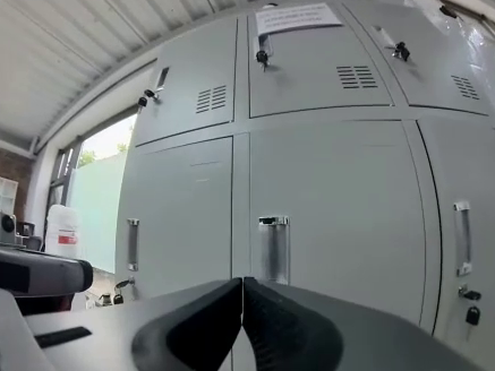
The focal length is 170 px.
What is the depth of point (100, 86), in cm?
137.1
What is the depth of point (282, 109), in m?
0.277
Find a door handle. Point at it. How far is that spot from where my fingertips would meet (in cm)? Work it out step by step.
Where the fingertips would meet: at (235, 273), depth ≈ 10.7 cm
Door handle: at (271, 248), depth ≈ 23.4 cm
Ahead = object depth − fingertip depth = 23.4 − 10.7 = 12.7 cm
Right of the fingertips ≈ 4.3 cm
Down from the fingertips ≈ 2.5 cm
Total distance = √(ahead² + right² + down²) = √(12.7² + 4.3² + 2.5²) = 13.6 cm
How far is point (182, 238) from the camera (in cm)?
27.8
